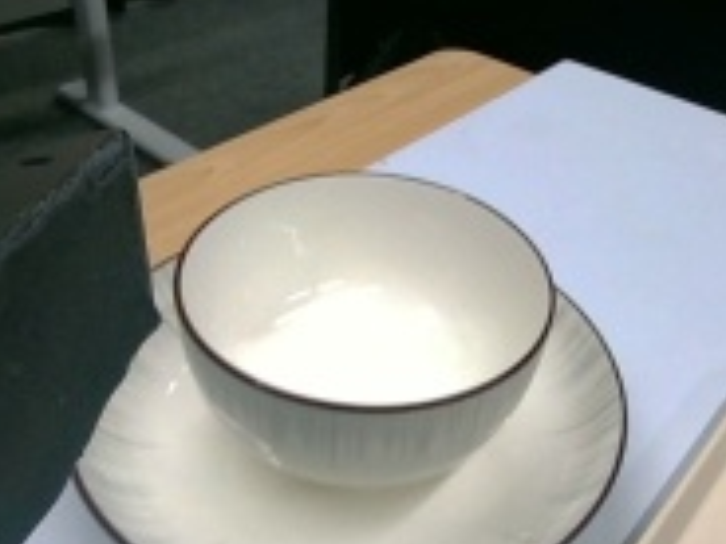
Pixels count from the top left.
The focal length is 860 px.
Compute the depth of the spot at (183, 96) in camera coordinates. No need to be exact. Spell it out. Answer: seventy-eight inches
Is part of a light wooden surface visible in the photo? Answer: Yes, it is
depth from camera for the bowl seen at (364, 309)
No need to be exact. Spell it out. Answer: thirteen inches
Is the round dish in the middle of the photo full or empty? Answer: Empty
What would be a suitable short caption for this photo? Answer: Dark-rimmed tableware on a desk
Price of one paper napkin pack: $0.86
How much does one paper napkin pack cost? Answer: $0.86
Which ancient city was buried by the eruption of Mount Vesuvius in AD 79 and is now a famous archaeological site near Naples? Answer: The city was Pompeii.
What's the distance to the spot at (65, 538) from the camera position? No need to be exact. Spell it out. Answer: eleven inches
